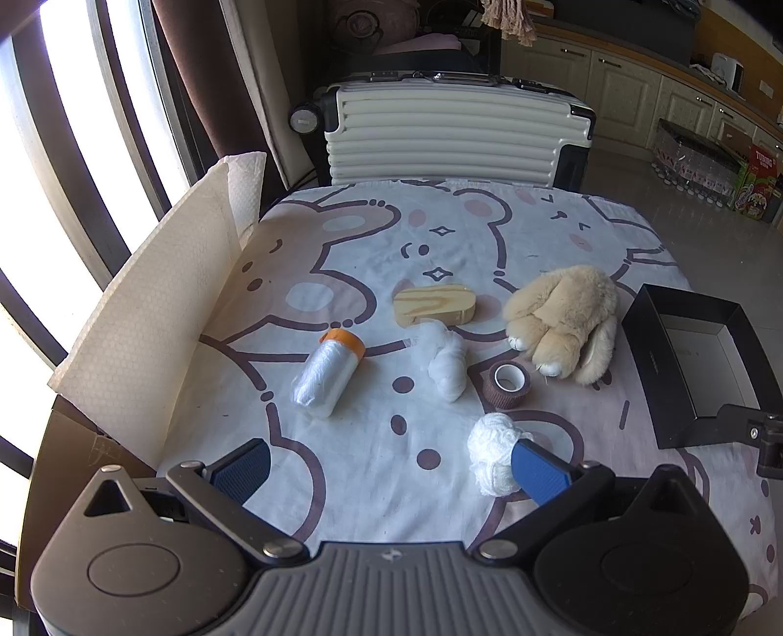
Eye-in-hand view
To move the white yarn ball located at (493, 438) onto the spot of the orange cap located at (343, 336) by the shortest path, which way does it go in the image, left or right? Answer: left
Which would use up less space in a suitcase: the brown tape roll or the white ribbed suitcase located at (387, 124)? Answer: the brown tape roll
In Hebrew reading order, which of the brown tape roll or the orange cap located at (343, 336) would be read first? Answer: the brown tape roll
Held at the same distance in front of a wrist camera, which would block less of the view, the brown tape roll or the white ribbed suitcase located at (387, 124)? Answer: the brown tape roll
